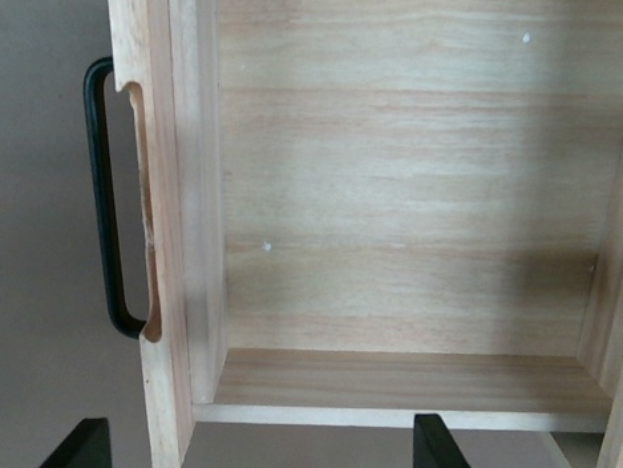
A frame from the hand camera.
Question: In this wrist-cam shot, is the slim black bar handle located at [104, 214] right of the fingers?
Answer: no

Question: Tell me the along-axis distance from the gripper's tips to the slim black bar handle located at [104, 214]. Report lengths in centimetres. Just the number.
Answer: 14.3

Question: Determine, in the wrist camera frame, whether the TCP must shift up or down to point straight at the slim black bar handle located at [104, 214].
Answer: up

